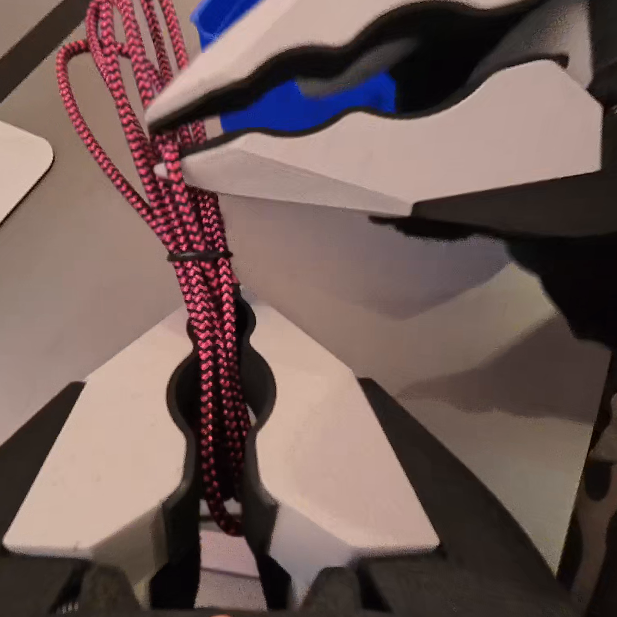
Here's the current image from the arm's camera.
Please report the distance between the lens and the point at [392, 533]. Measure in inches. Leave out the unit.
2.6

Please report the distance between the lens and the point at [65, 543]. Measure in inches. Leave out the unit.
2.2

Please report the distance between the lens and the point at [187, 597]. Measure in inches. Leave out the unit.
9.3

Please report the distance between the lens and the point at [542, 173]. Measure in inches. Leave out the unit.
4.5

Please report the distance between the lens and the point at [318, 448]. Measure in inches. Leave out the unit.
3.1

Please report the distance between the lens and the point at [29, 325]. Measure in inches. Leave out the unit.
12.0

